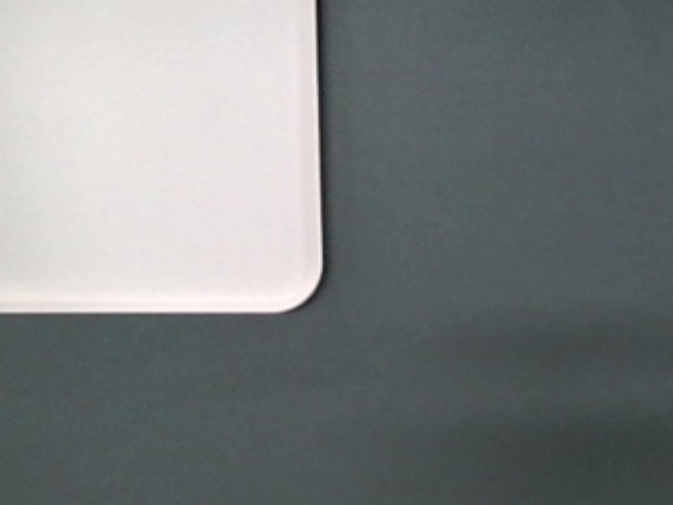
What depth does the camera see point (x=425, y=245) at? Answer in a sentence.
Point (x=425, y=245) appears at a camera distance of 53.8 cm.
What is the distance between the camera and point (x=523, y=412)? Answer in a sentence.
As far as I can tell, point (x=523, y=412) is 54.6 cm from the camera.
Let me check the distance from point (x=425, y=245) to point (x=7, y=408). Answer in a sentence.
distance from point (x=425, y=245) to point (x=7, y=408) is roughly 30.6 cm
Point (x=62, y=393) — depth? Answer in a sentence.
Relative to the camera, point (x=62, y=393) sits at a depth of 58.6 cm.
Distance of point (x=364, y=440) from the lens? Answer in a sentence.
The camera sees point (x=364, y=440) at a depth of 56.3 cm.
